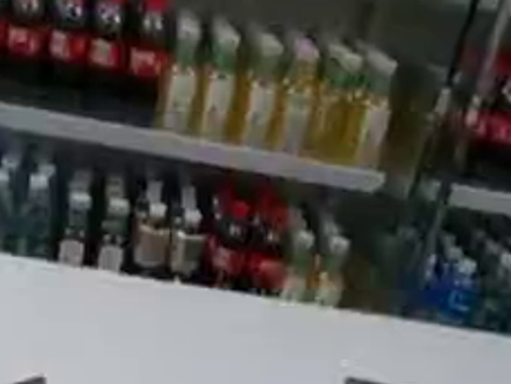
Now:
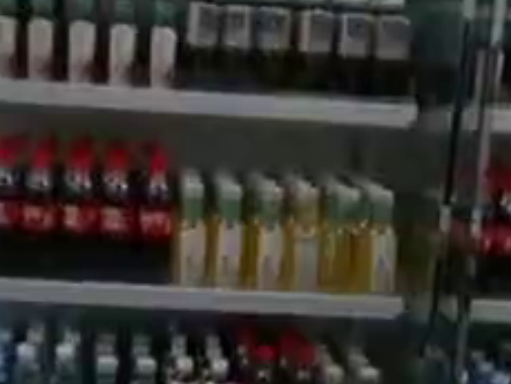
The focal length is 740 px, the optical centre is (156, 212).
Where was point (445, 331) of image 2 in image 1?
[421, 211]
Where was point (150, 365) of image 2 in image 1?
[123, 207]
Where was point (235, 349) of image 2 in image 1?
[210, 202]
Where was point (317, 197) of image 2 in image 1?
[317, 58]
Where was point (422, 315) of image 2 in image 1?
[401, 193]
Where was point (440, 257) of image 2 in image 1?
[431, 138]
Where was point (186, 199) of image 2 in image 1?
[180, 42]
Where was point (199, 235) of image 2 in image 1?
[189, 82]
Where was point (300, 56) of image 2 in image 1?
out of view
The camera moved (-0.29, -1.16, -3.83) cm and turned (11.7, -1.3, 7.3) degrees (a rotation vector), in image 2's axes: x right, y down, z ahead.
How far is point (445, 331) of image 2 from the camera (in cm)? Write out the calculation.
Same point in image 1: (421, 211)
Lens distortion: small
With the camera's turn undone = (421, 211) rotated by (-11.7, 1.3, -7.3) degrees = (452, 328)
Shift in x = 452 − 445 = 7 px, too small to triangulate
Depth by eye ≈ 128.4 cm
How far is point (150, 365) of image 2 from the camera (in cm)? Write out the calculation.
Same point in image 1: (123, 207)
Lens distortion: small
With the camera's turn undone = (123, 207) rotated by (-11.7, 1.3, -7.3) degrees = (149, 363)
Shift in y = 363 − 365 = -2 px, too small to triangulate
Depth by eye ≈ 139.5 cm
